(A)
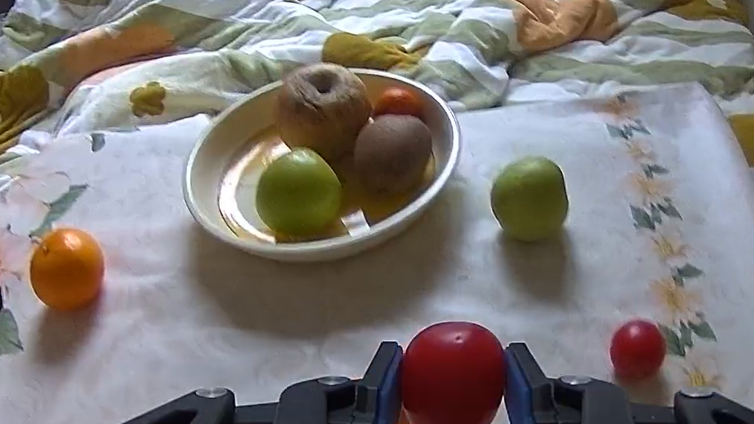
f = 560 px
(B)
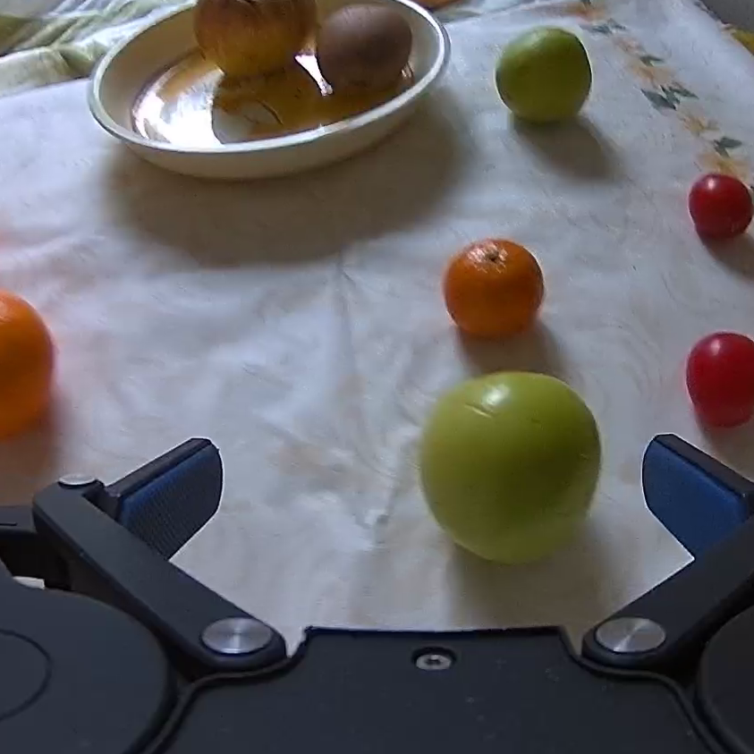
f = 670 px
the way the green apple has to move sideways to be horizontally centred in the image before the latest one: left.
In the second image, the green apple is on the right.
